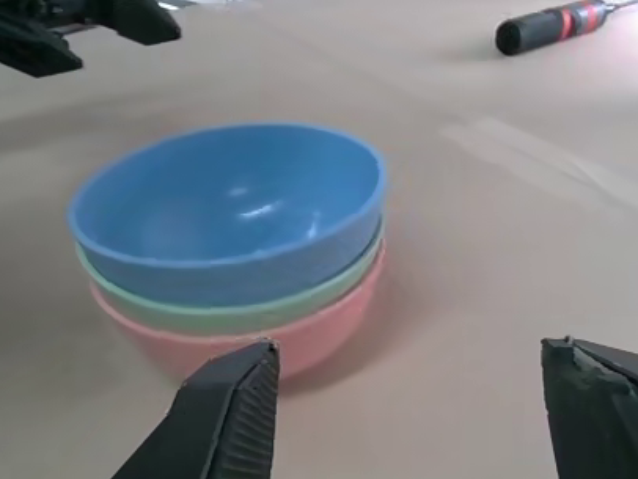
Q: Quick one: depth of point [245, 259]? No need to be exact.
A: 222 millimetres
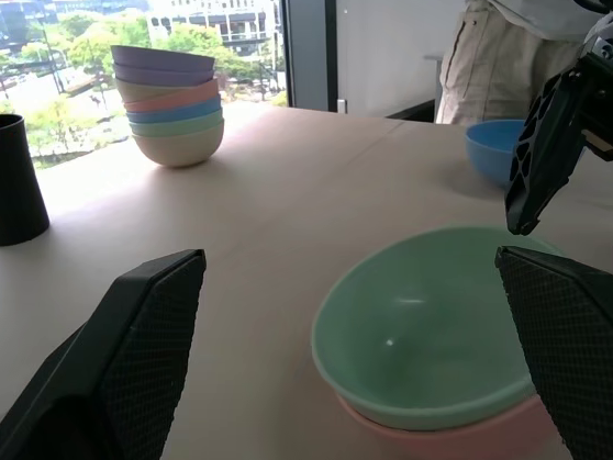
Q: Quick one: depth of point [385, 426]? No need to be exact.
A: 183 millimetres
